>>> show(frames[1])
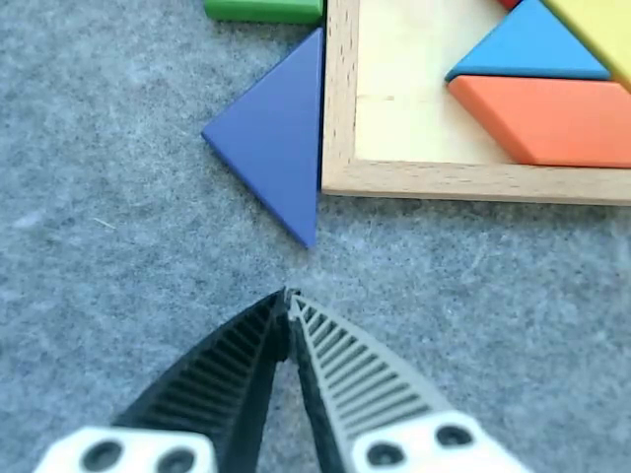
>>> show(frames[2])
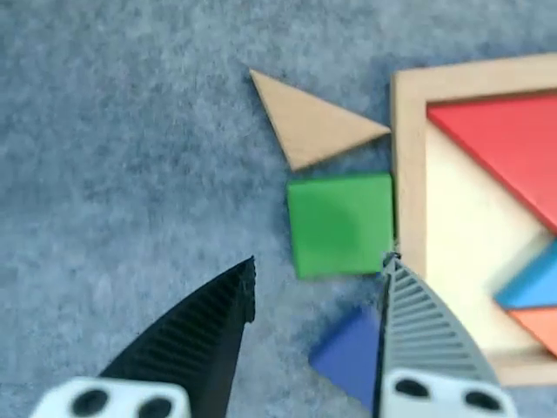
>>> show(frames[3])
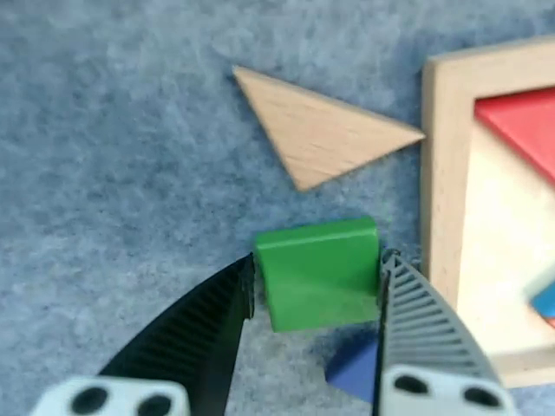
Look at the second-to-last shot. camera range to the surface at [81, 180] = 5.7 in
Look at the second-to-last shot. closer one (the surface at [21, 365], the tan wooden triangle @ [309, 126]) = the tan wooden triangle @ [309, 126]
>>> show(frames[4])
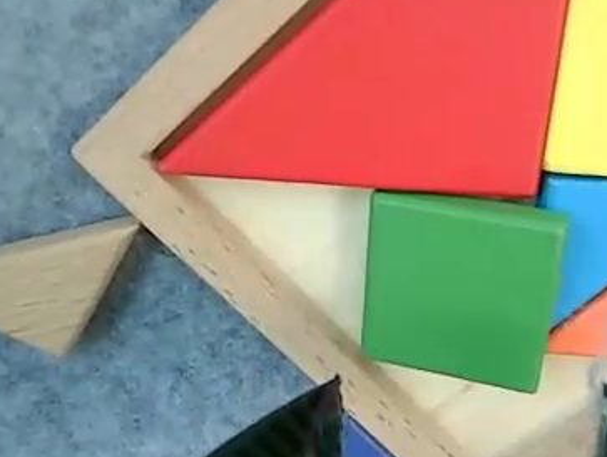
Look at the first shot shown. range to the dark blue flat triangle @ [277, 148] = 5.0 in
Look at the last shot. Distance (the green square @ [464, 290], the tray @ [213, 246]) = 1.9 in
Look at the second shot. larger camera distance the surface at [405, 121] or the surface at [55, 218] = the surface at [55, 218]
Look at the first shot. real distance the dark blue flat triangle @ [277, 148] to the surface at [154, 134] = 1.6 in
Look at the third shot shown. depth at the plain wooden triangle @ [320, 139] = 3.7 in
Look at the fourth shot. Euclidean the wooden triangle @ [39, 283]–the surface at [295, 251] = 1.9 in
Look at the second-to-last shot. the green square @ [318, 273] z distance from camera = 4.6 in
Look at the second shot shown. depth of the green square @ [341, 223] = 5.4 in
